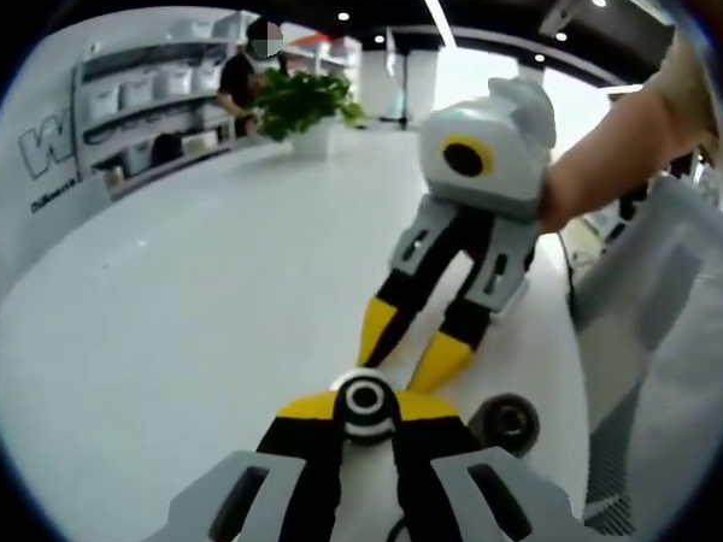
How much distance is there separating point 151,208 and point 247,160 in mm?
417

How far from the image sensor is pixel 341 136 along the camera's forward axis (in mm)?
1241

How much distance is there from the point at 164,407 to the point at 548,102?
30.1cm

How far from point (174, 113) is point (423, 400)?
2.839 metres

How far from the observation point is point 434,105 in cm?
416.5

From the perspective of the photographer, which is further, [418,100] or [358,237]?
[418,100]

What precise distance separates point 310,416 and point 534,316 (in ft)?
0.688

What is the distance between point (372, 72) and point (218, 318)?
17.670ft

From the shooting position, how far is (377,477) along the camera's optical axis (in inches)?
3.93

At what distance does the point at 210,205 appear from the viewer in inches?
16.55

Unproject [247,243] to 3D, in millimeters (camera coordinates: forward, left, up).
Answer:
(290, 139, 33)

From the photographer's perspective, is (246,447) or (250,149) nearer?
(246,447)

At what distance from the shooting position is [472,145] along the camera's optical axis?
0.108m

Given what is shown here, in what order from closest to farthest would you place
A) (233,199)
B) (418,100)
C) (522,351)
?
(522,351)
(233,199)
(418,100)

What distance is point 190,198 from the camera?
476 mm

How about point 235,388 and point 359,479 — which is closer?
point 359,479

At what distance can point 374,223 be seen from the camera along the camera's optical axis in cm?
33.5

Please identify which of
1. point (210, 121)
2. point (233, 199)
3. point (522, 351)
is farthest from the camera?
point (210, 121)

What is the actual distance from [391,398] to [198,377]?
0.433ft

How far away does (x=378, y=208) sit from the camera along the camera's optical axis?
1.236 feet

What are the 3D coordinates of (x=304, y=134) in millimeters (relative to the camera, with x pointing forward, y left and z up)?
(669, 169, 405)

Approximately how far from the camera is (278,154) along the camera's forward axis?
0.828 metres

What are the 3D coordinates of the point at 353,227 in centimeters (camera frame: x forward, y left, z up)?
(32.4, 1.0, 5.6)
